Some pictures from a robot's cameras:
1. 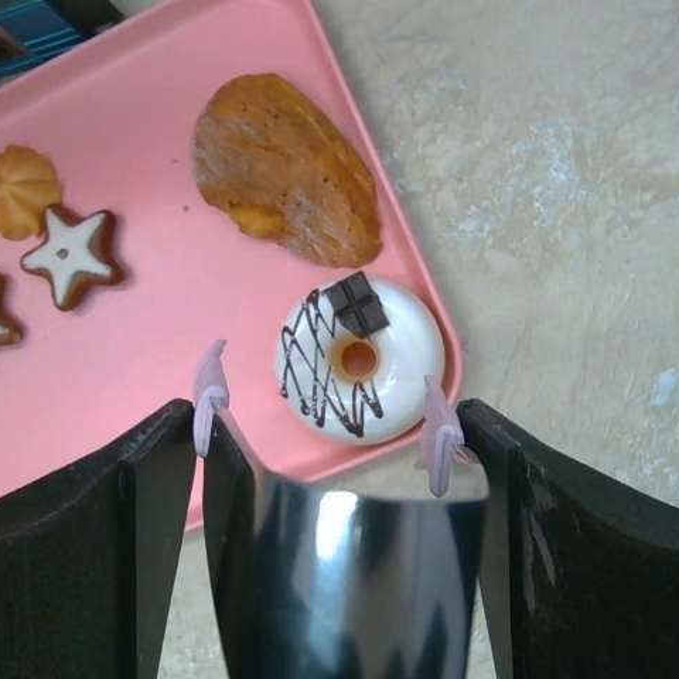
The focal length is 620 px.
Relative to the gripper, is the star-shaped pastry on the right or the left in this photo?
left

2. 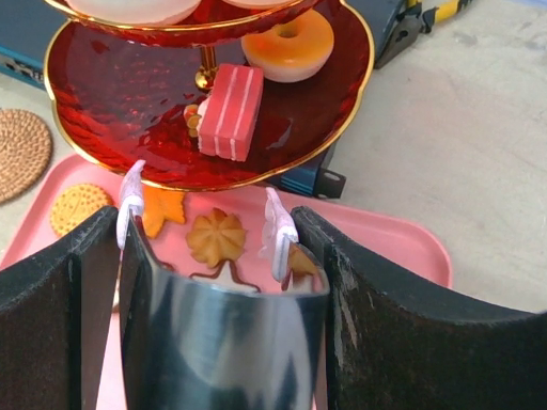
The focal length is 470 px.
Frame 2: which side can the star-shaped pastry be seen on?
left

